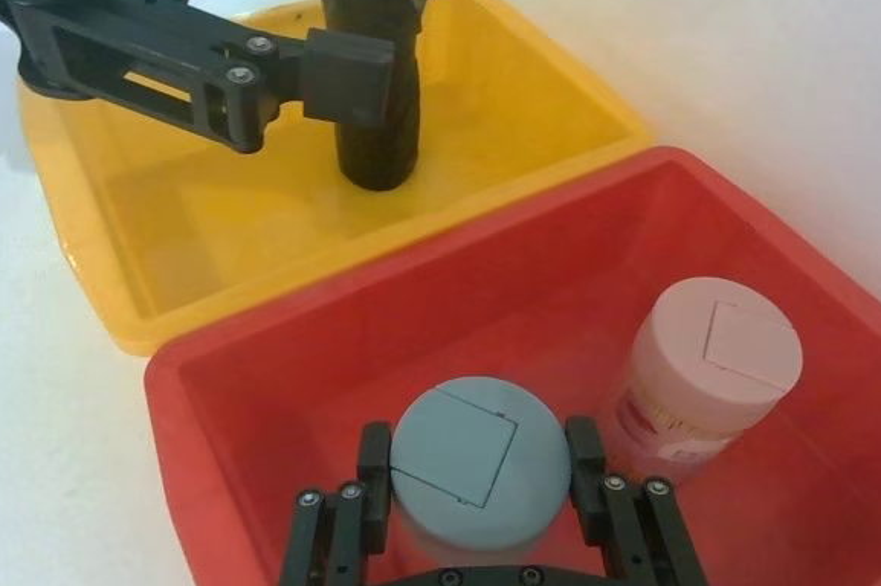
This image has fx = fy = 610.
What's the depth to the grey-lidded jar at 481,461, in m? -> ~0.163m
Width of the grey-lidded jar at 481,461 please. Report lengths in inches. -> ~1.9in
